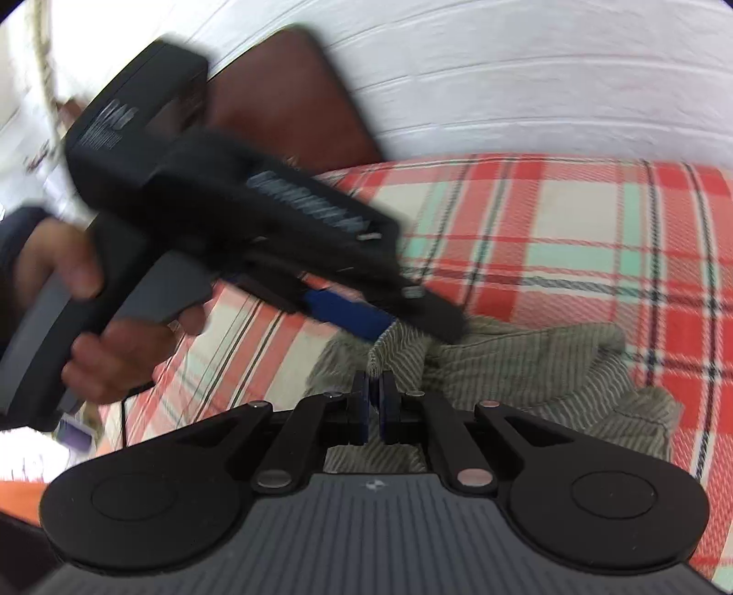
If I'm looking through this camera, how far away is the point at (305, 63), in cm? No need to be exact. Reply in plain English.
Relative to the camera, the point at (305, 63) sits at a depth of 37 cm.
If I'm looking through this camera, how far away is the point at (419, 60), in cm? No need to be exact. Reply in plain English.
Relative to the camera, the point at (419, 60) sits at a depth of 32 cm.
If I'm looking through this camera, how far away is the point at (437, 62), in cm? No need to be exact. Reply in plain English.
Relative to the camera, the point at (437, 62) sits at a depth of 31 cm.
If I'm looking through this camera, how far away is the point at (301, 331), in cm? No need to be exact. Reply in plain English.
Relative to the camera, the point at (301, 331) sits at a depth of 33 cm.
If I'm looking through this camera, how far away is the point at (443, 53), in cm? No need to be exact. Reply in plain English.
Relative to the camera, the point at (443, 53) sits at a depth of 30 cm.
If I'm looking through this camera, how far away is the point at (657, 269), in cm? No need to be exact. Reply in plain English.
Relative to the camera, the point at (657, 269) sits at a depth of 18 cm.
